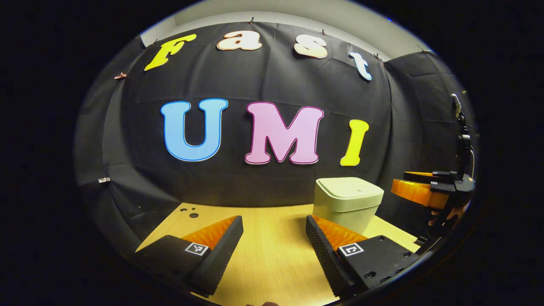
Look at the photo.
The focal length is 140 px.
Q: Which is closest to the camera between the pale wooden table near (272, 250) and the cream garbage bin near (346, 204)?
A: The cream garbage bin
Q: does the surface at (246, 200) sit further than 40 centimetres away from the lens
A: Yes
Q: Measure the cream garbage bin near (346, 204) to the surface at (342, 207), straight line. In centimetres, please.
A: Approximately 1.4 centimetres
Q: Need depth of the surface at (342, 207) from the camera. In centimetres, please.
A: Approximately 30.3 centimetres
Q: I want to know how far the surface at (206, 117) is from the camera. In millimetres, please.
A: Approximately 504 millimetres
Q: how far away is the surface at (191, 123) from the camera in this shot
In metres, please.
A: Approximately 0.495 metres
